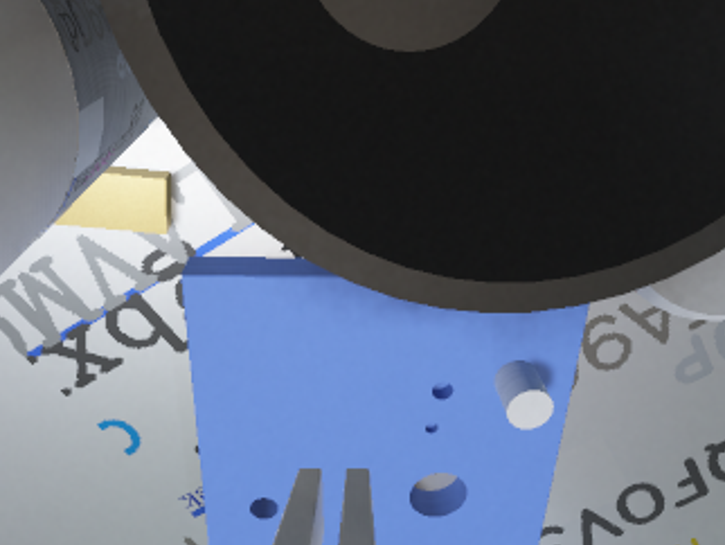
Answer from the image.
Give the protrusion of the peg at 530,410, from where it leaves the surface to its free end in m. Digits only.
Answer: 0.018
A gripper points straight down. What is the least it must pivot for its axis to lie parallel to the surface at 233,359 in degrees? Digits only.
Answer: 90
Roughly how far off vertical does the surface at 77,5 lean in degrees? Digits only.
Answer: 0
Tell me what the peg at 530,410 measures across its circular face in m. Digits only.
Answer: 0.015
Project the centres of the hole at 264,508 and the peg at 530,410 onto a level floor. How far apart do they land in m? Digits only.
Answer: 0.104
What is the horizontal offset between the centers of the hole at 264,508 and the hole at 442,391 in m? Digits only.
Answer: 0.081
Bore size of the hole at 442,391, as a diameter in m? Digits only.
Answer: 0.007
